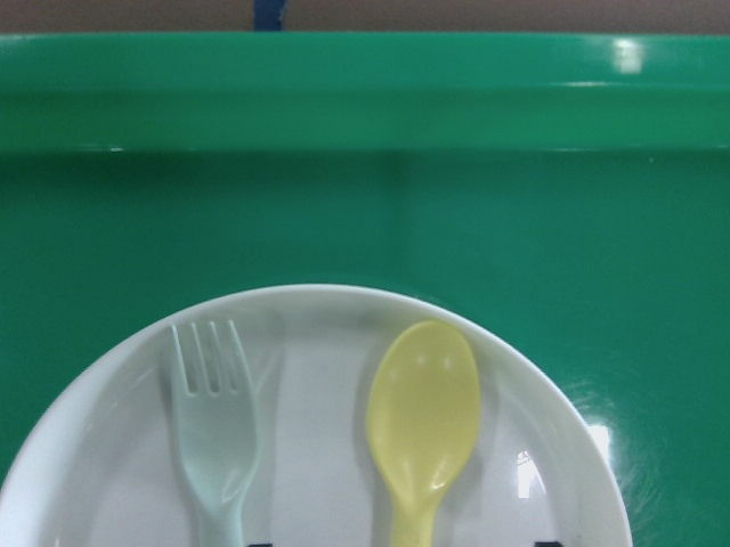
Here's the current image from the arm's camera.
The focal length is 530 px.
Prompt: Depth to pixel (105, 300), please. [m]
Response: Approx. 0.166 metres.

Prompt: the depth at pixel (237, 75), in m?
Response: Approx. 0.131 metres.

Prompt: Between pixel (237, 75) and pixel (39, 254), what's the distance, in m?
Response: Approx. 0.088 metres.

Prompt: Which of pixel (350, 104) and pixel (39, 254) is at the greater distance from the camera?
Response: Pixel (39, 254).

